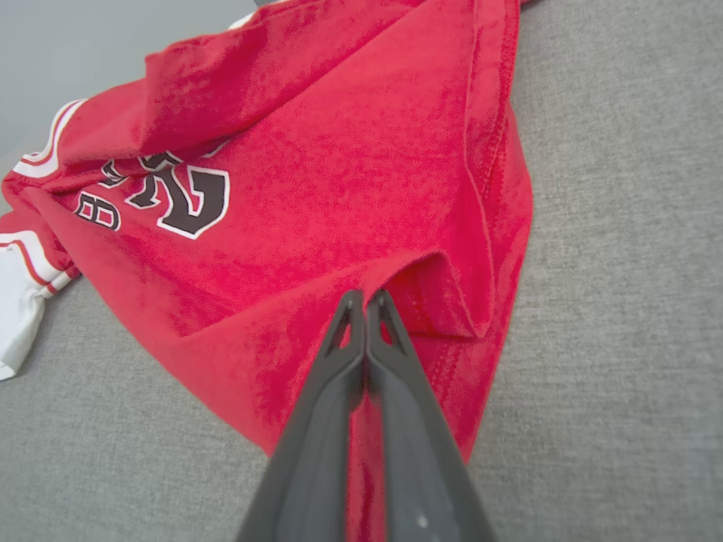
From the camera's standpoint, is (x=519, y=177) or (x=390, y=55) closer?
(x=519, y=177)

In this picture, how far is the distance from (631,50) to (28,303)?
0.350 metres

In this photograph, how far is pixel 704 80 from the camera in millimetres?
137

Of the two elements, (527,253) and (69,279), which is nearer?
(527,253)

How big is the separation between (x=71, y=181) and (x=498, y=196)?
28.6cm

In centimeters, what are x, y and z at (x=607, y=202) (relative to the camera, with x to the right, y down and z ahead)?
(8.6, -2.4, 13.0)

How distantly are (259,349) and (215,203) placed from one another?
0.096m

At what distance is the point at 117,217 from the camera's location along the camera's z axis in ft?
0.721

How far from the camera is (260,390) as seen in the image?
0.127 m

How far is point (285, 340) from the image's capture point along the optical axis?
128 mm

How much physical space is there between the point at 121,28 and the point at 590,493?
0.897 m

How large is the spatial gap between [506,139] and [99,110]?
0.832ft

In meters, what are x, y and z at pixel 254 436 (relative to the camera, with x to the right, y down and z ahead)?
(-0.037, 0.058, 0.129)

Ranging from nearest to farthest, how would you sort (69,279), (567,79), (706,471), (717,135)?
1. (706,471)
2. (717,135)
3. (567,79)
4. (69,279)

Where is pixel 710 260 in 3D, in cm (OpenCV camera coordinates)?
(10.5, -0.3, 11.2)

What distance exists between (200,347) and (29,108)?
104.9 cm

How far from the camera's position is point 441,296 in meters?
0.123

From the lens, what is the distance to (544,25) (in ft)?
0.590

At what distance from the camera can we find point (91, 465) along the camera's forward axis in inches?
6.81

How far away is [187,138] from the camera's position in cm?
17.8

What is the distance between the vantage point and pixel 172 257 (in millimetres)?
192

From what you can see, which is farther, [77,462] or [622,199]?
[77,462]

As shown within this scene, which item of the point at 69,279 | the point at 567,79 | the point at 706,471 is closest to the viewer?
the point at 706,471
